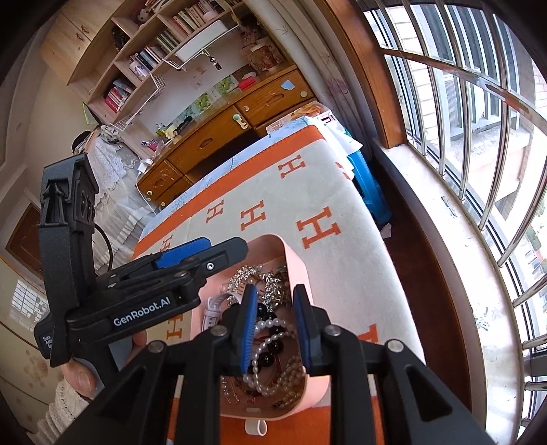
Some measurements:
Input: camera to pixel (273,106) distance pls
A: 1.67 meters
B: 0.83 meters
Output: B
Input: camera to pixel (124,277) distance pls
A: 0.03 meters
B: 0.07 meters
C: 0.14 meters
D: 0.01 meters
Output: C
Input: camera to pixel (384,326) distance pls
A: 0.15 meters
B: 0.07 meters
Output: A
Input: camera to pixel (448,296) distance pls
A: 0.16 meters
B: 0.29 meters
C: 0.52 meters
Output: C
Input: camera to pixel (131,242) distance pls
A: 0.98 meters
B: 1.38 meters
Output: B
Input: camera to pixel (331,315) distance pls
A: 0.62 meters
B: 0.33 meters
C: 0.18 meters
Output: C
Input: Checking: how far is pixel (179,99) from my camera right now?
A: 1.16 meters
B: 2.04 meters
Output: A
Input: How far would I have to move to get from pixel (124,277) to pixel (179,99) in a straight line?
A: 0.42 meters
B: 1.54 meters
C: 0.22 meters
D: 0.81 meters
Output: B
